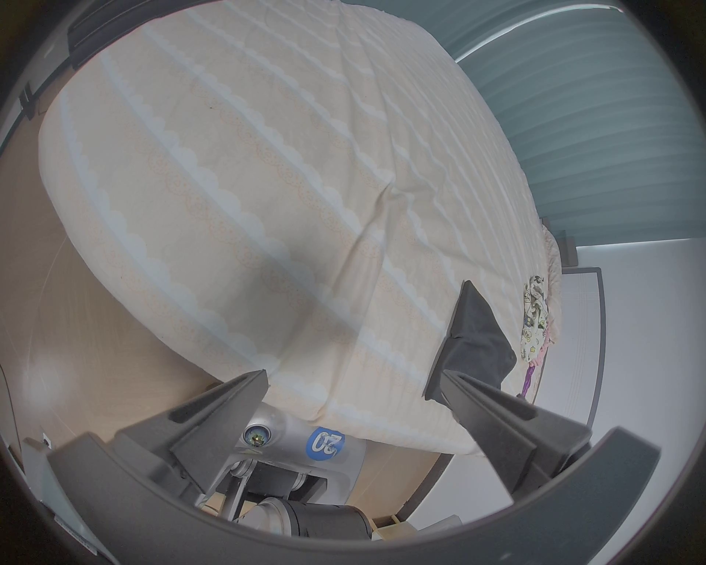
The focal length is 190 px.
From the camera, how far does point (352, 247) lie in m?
0.188

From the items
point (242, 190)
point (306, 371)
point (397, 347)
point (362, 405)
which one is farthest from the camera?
point (397, 347)

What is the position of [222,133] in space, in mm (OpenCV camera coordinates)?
(-118, -135, 123)

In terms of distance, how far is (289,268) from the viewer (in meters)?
0.157

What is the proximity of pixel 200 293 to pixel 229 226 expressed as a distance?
0.187 ft

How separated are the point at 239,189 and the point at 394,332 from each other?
21.0cm

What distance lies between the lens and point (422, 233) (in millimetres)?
242

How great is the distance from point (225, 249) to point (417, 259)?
20.9 cm

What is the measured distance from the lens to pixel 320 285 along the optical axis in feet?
0.559

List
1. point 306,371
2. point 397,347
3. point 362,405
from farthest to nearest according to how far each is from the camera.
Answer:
point 397,347 > point 362,405 > point 306,371

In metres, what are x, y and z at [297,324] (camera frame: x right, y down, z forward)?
(-0.047, 0.036, 0.158)

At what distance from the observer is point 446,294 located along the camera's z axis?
0.270 m

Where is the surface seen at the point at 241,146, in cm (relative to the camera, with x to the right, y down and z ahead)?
(-10.0, -12.2, 13.4)

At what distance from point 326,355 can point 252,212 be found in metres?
0.142

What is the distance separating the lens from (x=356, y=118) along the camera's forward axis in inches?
7.73

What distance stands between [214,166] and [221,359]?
161 millimetres

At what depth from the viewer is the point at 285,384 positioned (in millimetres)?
152

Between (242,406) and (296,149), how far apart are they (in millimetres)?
209

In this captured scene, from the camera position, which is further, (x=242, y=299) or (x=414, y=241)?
(x=414, y=241)

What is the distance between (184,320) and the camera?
0.116m

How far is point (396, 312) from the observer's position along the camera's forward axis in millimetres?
214

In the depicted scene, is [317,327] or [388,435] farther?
[388,435]

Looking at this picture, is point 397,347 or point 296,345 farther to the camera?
point 397,347
